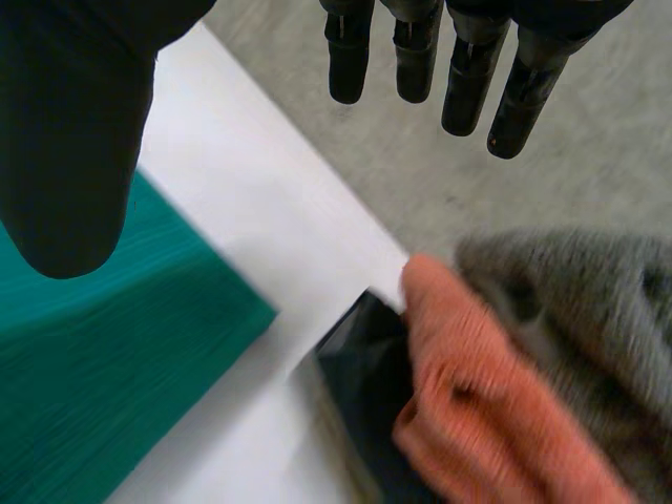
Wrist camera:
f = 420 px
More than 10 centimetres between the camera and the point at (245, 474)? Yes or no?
yes
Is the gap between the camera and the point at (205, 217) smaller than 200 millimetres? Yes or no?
no
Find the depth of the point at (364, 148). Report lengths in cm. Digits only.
61.8
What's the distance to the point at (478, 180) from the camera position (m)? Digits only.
0.579
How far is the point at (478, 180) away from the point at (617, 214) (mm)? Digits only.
182
